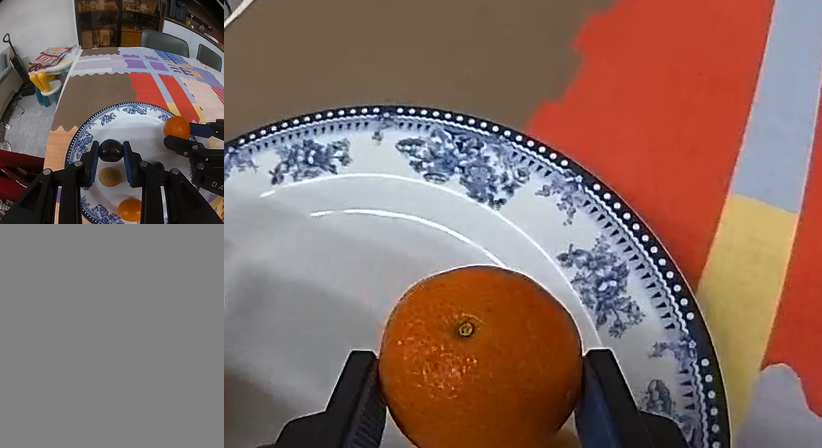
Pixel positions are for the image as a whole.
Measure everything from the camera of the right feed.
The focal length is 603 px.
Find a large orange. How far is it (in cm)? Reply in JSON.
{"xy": [481, 378], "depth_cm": 9.9}
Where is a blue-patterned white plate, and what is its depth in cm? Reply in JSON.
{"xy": [374, 145], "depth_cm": 19.9}
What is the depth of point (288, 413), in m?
0.16
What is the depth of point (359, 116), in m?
0.20
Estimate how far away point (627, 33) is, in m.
0.23
